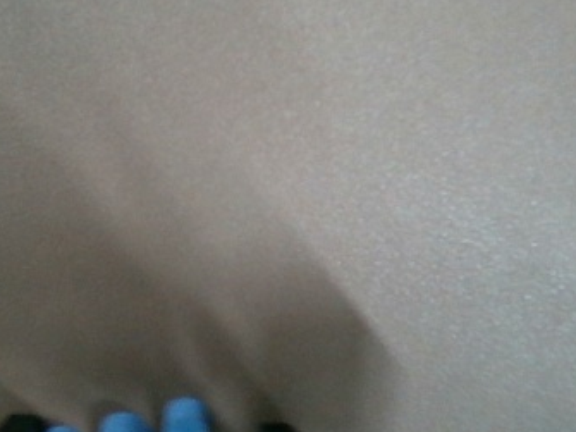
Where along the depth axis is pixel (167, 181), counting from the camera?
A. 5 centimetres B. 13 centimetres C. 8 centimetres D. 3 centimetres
B
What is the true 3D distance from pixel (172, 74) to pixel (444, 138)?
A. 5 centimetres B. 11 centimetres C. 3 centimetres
A
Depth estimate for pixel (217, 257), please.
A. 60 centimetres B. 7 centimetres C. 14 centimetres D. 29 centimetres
C
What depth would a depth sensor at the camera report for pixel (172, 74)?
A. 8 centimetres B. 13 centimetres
B
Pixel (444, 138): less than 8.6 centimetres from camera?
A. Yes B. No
B
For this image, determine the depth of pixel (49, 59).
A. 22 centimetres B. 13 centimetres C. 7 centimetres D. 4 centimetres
B
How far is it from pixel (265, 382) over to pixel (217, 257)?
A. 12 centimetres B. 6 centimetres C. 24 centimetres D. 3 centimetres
D
